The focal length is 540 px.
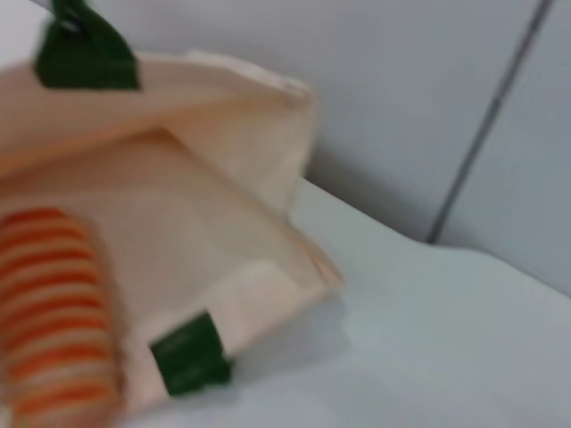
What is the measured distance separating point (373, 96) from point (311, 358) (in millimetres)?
180

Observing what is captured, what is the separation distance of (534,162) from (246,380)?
213mm

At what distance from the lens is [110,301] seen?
0.33 meters

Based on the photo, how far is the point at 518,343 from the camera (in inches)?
13.30

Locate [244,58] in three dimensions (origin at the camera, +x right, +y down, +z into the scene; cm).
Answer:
(-3.7, -12.6, 43.4)

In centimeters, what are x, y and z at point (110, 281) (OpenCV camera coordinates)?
(-11.4, 4.2, 34.3)

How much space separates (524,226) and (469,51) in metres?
0.12

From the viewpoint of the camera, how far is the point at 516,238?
36.9cm

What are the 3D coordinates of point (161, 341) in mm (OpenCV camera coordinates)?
(-77, 74, 320)

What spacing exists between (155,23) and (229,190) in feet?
0.63

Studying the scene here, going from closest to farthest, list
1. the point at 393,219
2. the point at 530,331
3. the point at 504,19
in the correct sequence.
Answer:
the point at 504,19, the point at 530,331, the point at 393,219

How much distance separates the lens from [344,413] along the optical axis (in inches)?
11.86

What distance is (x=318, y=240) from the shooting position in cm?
38.2

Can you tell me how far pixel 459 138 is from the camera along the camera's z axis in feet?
1.14

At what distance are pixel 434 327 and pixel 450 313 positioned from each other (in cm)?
1.6

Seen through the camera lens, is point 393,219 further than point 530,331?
Yes

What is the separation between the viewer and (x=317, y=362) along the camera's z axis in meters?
0.32

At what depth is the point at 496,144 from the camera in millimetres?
334

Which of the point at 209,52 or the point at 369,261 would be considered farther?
the point at 209,52

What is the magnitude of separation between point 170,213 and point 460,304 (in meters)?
0.20

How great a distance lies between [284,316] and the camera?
337 mm

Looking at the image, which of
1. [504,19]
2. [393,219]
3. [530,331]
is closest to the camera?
[504,19]

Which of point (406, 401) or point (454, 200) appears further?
point (454, 200)
